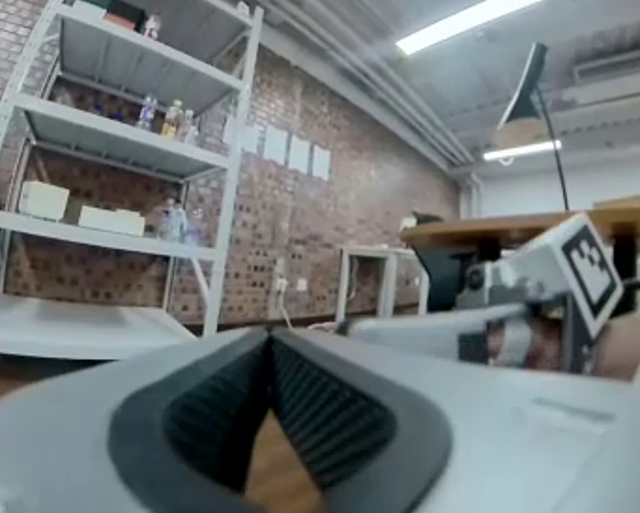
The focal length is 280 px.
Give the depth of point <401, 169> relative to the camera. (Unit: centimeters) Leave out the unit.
357

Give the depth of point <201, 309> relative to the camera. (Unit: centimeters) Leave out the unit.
175

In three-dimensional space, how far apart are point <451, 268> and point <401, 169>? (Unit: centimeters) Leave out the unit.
217

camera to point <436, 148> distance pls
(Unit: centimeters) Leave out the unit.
454

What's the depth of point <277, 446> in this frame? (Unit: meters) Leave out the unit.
0.93

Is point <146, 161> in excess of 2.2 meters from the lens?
no

